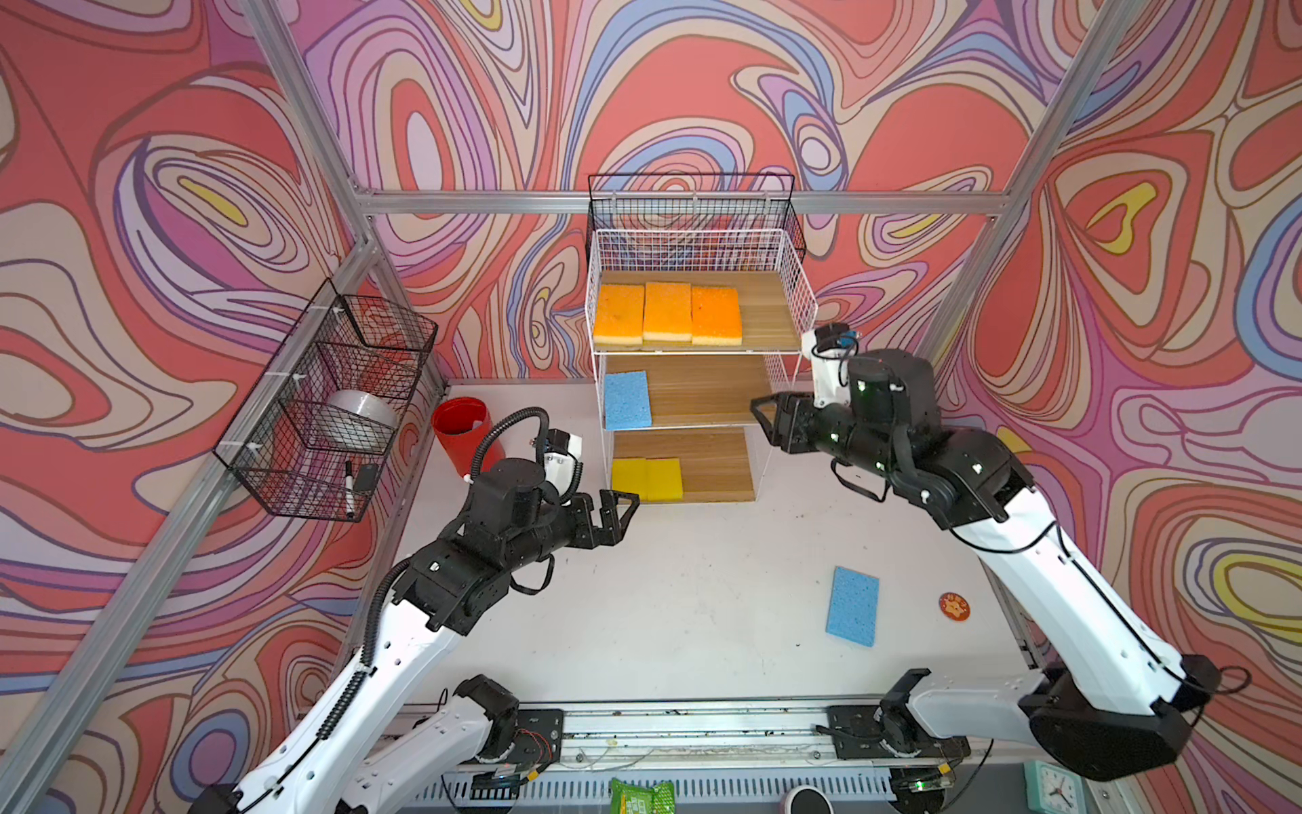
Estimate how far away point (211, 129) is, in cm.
63.5
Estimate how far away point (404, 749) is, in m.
0.536
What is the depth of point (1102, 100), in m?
0.764
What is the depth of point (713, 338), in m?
0.692
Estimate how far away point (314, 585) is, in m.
0.808
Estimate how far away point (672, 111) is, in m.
0.843
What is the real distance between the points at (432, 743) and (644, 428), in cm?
49.8
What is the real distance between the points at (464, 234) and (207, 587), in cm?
71.0
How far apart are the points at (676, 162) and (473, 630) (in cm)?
82.9
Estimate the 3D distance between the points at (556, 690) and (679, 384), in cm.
55.3
